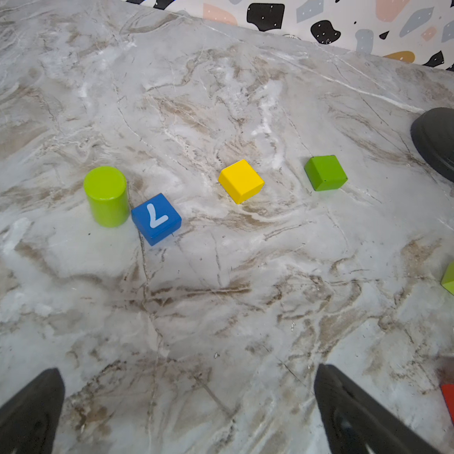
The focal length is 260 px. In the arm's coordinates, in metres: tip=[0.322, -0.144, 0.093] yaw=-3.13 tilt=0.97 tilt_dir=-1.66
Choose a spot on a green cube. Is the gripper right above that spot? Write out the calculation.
Green cube: pixel (328, 177)
Where the gripper would land: (169, 387)
Error right in the image ≈ 0.148 m
Error up in the image ≈ 0.167 m
Image right, in the arm's axes = (cos(yaw), sin(yaw)) = (cos(-3.13), sin(-3.13)) = (-1.000, -0.012)
Image up, in the arm's axes = (-sin(yaw), cos(yaw)) = (0.012, -1.000)
Move = error right * image right + error up * image up = 0.148 * (-1.000, -0.012) + 0.167 * (0.012, -1.000) = (-0.146, -0.169) m
New position = tip + move = (0.322, -0.144) + (-0.146, -0.169) = (0.176, -0.313) m
Length of the move = sqrt((-0.146)^2 + (-0.169)^2) = 0.223 m
Lined up (within 0.02 m)? 0.223 >= 0.02, so no
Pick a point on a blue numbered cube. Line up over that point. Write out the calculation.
Blue numbered cube: pixel (156, 218)
Where the gripper would land: (169, 387)
Error right in the image ≈ -0.016 m
Error up in the image ≈ 0.111 m
Image right, in the arm's axes = (cos(yaw), sin(yaw)) = (cos(-3.13), sin(-3.13)) = (-1.000, -0.012)
Image up, in the arm's axes = (-sin(yaw), cos(yaw)) = (0.012, -1.000)
Move = error right * image right + error up * image up = -0.016 * (-1.000, -0.012) + 0.111 * (0.012, -1.000) = (0.017, -0.111) m
New position = tip + move = (0.322, -0.144) + (0.017, -0.111) = (0.339, -0.255) m
Length of the move = sqrt(0.017^2 + (-0.111)^2) = 0.112 m
Lined up already (within 0.02 m)? 0.112 >= 0.02, so no
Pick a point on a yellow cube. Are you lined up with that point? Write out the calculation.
Yellow cube: pixel (239, 178)
Where the gripper would land: (169, 387)
Error right in the image ≈ 0.057 m
Error up in the image ≈ 0.156 m
Image right, in the arm's axes = (cos(yaw), sin(yaw)) = (cos(-3.13), sin(-3.13)) = (-1.000, -0.012)
Image up, in the arm's axes = (-sin(yaw), cos(yaw)) = (0.012, -1.000)
Move = error right * image right + error up * image up = 0.057 * (-1.000, -0.012) + 0.156 * (0.012, -1.000) = (-0.055, -0.157) m
New position = tip + move = (0.322, -0.144) + (-0.055, -0.157) = (0.267, -0.301) m
Length of the move = sqrt((-0.055)^2 + (-0.157)^2) = 0.166 m
Lined up (within 0.02 m)? 0.166 >= 0.02, so no
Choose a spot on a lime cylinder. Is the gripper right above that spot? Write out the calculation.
Lime cylinder: pixel (106, 183)
Where the gripper would land: (169, 387)
Error right in the image ≈ -0.054 m
Error up in the image ≈ 0.122 m
Image right, in the arm's axes = (cos(yaw), sin(yaw)) = (cos(-3.13), sin(-3.13)) = (-1.000, -0.012)
Image up, in the arm's axes = (-sin(yaw), cos(yaw)) = (0.012, -1.000)
Move = error right * image right + error up * image up = -0.054 * (-1.000, -0.012) + 0.122 * (0.012, -1.000) = (0.055, -0.121) m
New position = tip + move = (0.322, -0.144) + (0.055, -0.121) = (0.377, -0.265) m
Length of the move = sqrt(0.055^2 + (-0.121)^2) = 0.133 m
Lined up (within 0.02 m)? 0.133 >= 0.02, so no
